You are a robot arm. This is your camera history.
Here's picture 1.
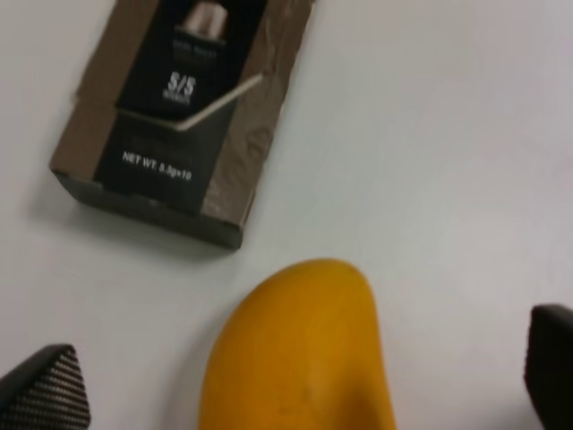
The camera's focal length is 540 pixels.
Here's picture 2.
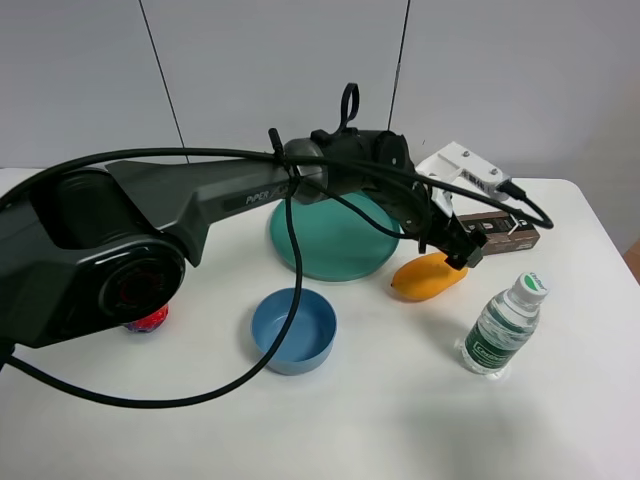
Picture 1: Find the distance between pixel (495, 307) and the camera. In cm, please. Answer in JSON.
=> {"result_cm": 21.6}
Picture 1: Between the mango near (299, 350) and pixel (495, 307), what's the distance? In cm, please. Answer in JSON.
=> {"result_cm": 11.1}
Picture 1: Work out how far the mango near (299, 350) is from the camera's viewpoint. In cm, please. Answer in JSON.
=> {"result_cm": 13.8}
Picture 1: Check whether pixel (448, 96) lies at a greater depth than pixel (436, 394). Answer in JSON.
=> {"result": true}
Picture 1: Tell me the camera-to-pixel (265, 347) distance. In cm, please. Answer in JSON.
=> {"result_cm": 14.0}
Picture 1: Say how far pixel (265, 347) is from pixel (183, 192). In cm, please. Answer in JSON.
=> {"result_cm": 6.0}
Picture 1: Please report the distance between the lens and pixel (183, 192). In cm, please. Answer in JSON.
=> {"result_cm": 17.4}
